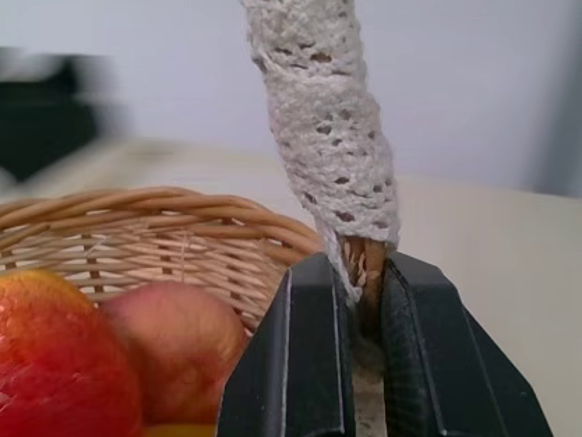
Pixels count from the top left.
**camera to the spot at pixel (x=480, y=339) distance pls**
Approximately 69 millimetres

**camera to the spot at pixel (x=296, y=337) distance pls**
Approximately 68 millimetres

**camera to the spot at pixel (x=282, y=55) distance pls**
Approximately 83 millimetres

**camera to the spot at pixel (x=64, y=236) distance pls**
Approximately 248 millimetres

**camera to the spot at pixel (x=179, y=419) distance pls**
Approximately 198 millimetres

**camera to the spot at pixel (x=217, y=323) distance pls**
Approximately 216 millimetres

